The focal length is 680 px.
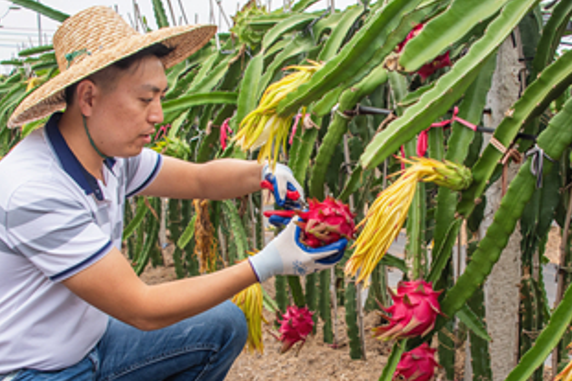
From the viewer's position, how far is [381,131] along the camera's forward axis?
3.59 feet

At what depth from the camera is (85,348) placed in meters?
1.46

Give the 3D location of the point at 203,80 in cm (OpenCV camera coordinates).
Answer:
(-27, -37, 234)

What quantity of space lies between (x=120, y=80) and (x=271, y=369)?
120cm

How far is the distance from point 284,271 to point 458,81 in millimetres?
484

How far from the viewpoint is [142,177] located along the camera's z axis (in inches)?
67.1

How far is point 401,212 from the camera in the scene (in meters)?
1.02

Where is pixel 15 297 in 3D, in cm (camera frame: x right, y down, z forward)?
(-54, 22, 139)

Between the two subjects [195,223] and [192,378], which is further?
[195,223]

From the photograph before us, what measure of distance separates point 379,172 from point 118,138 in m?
0.88

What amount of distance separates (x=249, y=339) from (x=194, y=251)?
2.96ft

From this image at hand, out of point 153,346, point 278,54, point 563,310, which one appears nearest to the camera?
point 563,310

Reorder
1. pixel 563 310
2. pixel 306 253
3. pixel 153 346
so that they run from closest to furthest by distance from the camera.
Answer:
pixel 563 310, pixel 306 253, pixel 153 346

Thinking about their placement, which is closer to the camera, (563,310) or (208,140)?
(563,310)

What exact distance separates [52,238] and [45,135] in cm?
27

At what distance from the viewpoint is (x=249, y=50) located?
7.45 feet

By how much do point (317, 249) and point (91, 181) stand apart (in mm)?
514

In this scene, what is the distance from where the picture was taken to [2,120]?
175 inches

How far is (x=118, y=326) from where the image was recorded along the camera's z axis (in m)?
1.64

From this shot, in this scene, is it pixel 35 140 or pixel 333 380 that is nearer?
pixel 35 140

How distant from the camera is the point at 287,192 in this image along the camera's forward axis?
150 cm

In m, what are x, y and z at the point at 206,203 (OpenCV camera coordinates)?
(-0.24, 0.04, 2.09)

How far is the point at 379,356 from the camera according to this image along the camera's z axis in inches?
83.6
